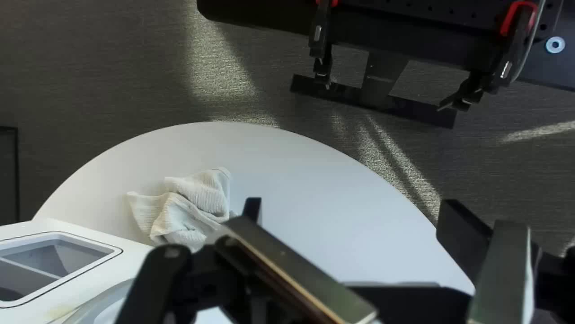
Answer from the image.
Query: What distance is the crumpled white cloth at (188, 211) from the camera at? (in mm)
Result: The depth of the crumpled white cloth at (188, 211) is 582 mm.
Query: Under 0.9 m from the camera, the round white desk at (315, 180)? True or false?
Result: true
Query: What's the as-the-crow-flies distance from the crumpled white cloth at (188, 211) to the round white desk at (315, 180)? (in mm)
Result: The distance from the crumpled white cloth at (188, 211) to the round white desk at (315, 180) is 231 mm.
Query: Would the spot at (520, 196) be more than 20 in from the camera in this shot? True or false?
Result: true
